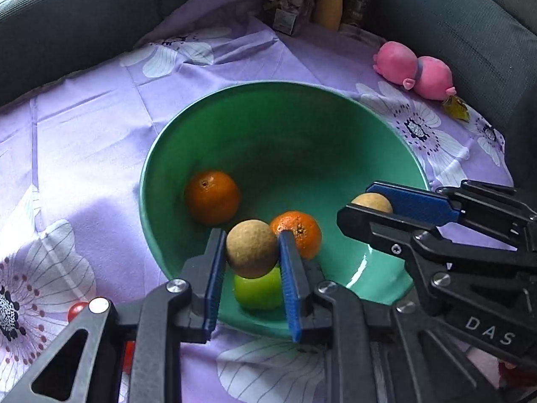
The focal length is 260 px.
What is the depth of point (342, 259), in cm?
20.4
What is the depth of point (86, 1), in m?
0.327
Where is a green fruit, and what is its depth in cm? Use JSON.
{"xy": [260, 294], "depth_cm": 16.1}
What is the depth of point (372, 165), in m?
0.224
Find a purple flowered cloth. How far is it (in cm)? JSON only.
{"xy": [77, 141], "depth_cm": 26.2}
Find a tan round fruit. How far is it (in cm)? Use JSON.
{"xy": [250, 240], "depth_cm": 10.7}
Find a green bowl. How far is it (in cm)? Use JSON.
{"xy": [307, 149], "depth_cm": 25.9}
